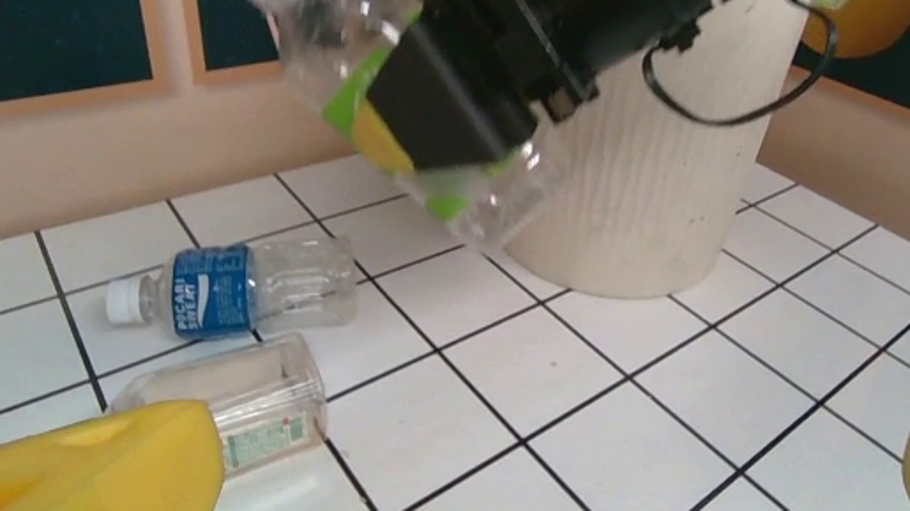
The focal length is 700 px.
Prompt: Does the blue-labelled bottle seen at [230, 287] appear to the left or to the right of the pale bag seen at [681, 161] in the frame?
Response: left

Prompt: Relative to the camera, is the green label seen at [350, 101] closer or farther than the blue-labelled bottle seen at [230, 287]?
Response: closer

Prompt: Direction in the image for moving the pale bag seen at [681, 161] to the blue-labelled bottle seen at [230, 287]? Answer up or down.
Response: down

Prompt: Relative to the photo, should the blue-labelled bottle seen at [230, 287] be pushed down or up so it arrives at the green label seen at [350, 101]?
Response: up

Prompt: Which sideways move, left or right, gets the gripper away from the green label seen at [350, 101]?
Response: right

